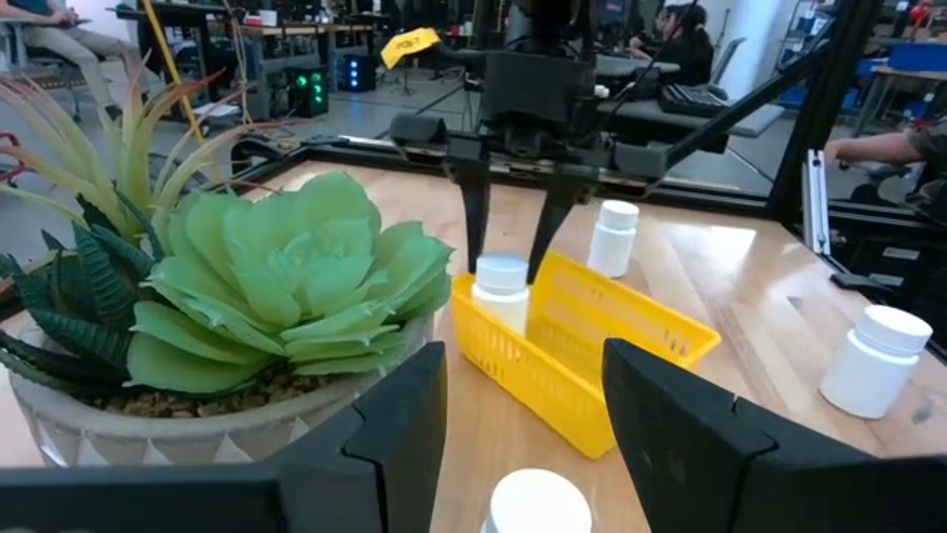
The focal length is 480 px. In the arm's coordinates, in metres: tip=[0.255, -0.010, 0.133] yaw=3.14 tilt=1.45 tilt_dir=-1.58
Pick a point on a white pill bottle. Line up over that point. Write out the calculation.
White pill bottle: at (500, 289)
Spot straight below the gripper: below the picture
Error right in the picture ≈ 0.014 m
Error up in the picture ≈ 0.185 m
Picture right, in the arm's axes = (cos(yaw), sin(yaw)) = (cos(3.14), sin(3.14)) = (-1.000, 0.002)
Picture up, in the arm's axes = (-sin(yaw), cos(yaw)) = (-0.002, -1.000)
Move = error right * picture right + error up * picture up = 0.014 * (-1.000, 0.002) + 0.185 * (-0.002, -1.000) = (-0.014, -0.185) m
Target = tip + move = (0.255, -0.010) + (-0.014, -0.185) = (0.241, -0.195) m
Length of the move = sqrt((-0.014)^2 + (-0.185)^2) = 0.186 m
Lined up before the move (within 0.02 m)? 0.186 >= 0.02, so no
